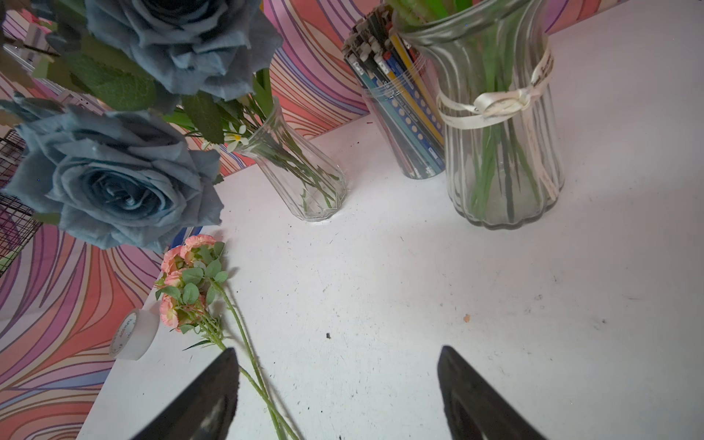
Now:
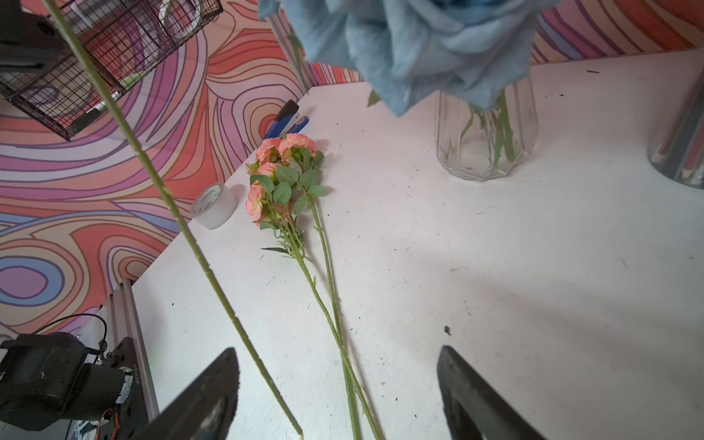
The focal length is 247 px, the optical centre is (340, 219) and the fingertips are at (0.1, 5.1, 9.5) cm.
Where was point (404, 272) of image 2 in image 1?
[297, 309]
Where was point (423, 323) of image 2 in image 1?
[314, 341]
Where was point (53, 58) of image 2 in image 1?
out of view
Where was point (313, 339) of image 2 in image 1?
[246, 403]
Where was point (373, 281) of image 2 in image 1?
[278, 328]
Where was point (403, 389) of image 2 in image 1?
[311, 398]
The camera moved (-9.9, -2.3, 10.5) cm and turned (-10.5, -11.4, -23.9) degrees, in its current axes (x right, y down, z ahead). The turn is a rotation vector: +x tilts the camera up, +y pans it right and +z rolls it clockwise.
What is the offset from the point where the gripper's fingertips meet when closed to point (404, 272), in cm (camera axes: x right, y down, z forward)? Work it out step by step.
Match in image 1: (297, 309)
Lens distortion: small
Without the rotation = (297, 309) rotated by (10.5, 11.4, 23.9) degrees = (325, 247)
Disparity in x = 325 - 404 = -79 px
Pixels from centre = 325 - 340 = -15 px
Depth = (focal length * move right - pixels from centre * move ahead) / disparity = (247 * (-9.9) - (-15) * 10.5) / (-79) = (-2445.3 - (-157.5)) / (-79) = -2287.8 / (-79) = 29.0 cm
Right of the camera: about 7.6 cm
Down from the camera: about 5.9 cm
Offset = (right, down, depth) - fingertips = (7.6, 5.9, 29.0) - (0.1, 5.1, 9.5) = (7.5, 0.8, 19.5) cm
Would closing now pinch that exact spot? no
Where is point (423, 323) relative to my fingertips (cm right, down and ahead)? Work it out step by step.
Match in image 1: (314, 341)
Lens distortion: small
Without the rotation = (314, 341) rotated by (10.5, 11.4, 23.9) degrees = (328, 279)
Disparity in x = 328 - 423 = -95 px
Pixels from centre = 328 - 340 = -12 px
Depth = (focal length * move right - pixels from centre * move ahead) / disparity = (247 * (-9.9) - (-12) * 10.5) / (-95) = (-2445.3 - (-126)) / (-95) = -2319.3 / (-95) = 24.4 cm
Right of the camera: about 8.3 cm
Down from the camera: about 9.6 cm
Offset = (right, down, depth) - fingertips = (8.3, 9.6, 24.4) - (0.1, 5.1, 9.5) = (8.2, 4.5, 14.9) cm
Would closing now pinch that exact spot? no
